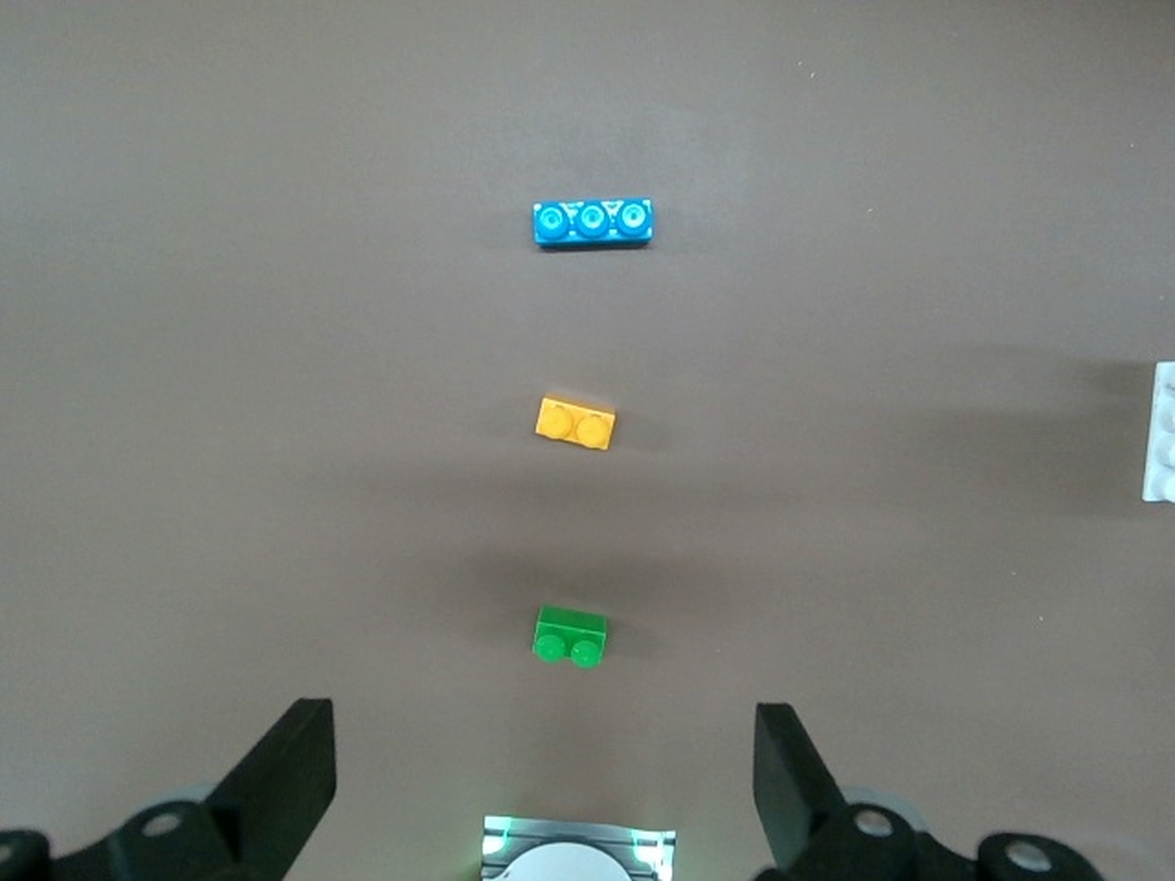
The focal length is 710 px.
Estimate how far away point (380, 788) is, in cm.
71.8
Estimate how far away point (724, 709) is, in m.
0.694
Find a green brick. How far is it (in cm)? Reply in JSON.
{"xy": [573, 634], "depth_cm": 63.3}
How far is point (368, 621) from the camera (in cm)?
67.8
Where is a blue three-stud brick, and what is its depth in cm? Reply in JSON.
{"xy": [597, 221], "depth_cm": 55.7}
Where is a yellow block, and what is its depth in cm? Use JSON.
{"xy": [564, 421], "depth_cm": 59.7}
